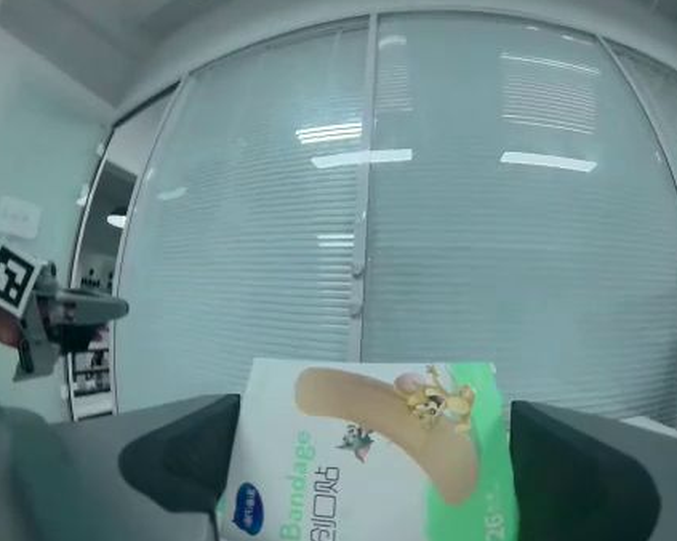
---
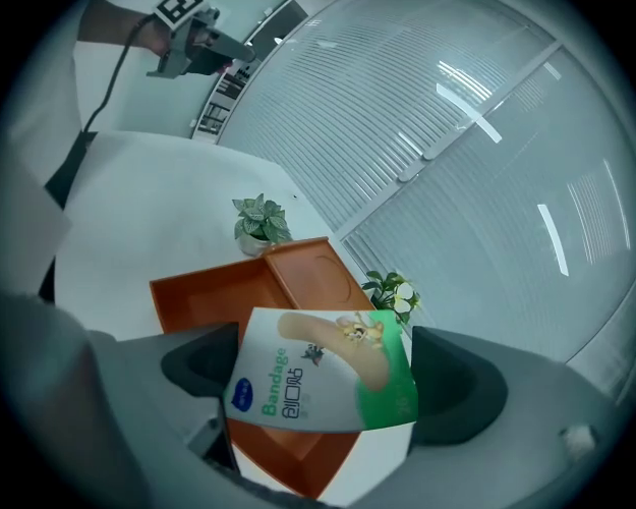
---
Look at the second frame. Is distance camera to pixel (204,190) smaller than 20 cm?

No

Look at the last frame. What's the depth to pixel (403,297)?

23.3 cm

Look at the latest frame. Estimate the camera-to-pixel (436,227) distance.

36.0 cm

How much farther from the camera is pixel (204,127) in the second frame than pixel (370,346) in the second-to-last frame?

55.0 cm

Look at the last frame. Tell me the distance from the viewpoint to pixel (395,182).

37.8 cm

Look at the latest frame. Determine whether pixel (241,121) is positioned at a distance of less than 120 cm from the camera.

Yes

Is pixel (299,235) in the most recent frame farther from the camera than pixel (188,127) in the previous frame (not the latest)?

No

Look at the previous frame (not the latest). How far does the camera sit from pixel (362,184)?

63.5 cm

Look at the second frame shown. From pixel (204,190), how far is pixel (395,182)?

47.5 cm

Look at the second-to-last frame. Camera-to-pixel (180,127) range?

104.7 cm

